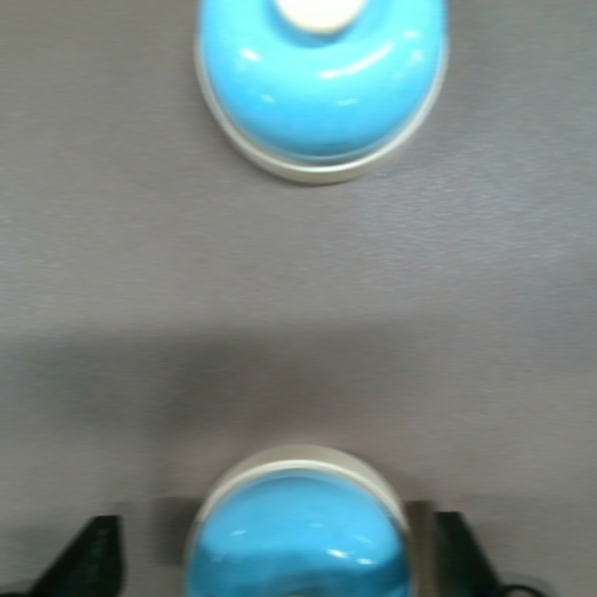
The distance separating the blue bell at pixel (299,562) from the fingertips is 46 mm.
